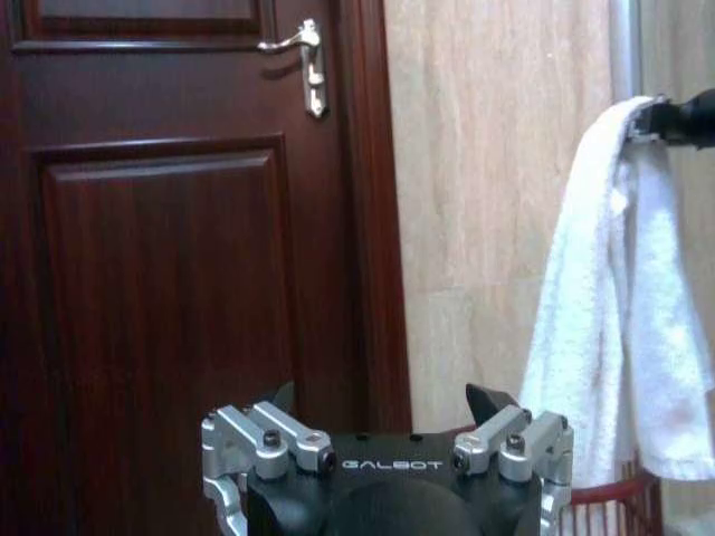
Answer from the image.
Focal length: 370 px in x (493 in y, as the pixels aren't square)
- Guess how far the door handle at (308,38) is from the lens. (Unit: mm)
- About 723 mm.
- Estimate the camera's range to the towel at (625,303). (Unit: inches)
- About 19.0 in.
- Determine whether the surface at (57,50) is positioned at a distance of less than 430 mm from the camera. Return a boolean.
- False
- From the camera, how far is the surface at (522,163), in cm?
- About 72.7 cm.
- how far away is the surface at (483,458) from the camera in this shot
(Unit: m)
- About 0.123 m.
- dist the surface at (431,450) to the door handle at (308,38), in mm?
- About 722 mm.
